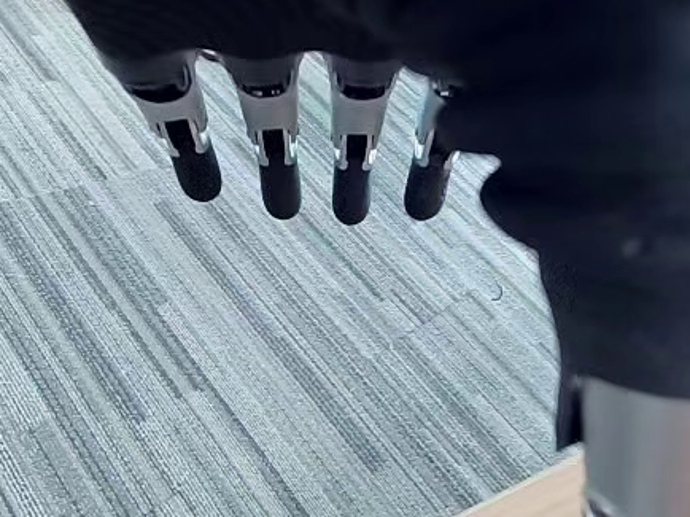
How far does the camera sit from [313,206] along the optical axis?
889mm

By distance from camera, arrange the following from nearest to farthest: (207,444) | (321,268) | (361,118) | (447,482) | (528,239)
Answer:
(528,239), (361,118), (207,444), (447,482), (321,268)

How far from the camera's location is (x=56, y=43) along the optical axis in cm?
93.0

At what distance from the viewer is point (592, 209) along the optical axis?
4.6cm

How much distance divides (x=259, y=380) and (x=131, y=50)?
586 mm

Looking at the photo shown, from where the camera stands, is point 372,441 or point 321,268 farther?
point 321,268

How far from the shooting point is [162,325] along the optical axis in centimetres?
62.5

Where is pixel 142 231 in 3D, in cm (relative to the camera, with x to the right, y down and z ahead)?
(-30.5, -4.0, 71.6)

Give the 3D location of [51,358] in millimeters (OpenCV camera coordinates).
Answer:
(-342, 117, 541)

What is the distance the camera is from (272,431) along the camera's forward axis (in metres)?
0.578

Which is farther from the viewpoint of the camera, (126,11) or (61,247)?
(61,247)

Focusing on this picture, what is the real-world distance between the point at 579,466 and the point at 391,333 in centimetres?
52.4

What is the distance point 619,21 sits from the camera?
4.1 cm

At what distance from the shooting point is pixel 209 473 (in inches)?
20.43

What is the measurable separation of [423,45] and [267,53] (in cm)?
2.7

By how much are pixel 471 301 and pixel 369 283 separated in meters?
0.199

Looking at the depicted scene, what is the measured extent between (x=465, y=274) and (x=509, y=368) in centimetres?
19.9

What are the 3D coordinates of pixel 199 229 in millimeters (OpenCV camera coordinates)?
(-231, -44, 757)

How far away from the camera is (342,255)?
0.831 m

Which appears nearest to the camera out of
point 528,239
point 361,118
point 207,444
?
point 528,239

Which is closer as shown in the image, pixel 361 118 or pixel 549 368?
pixel 361 118

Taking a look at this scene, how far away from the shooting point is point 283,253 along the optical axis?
2.577ft

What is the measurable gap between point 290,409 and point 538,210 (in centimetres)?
60.1
